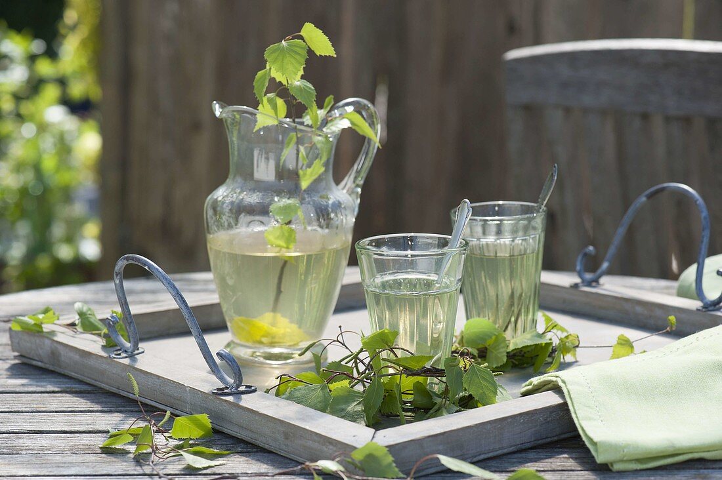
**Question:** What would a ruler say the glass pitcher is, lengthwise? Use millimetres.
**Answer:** Approx. 209 mm

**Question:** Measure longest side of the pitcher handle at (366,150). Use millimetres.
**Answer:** Approx. 103 mm

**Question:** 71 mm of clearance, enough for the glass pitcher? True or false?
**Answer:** False

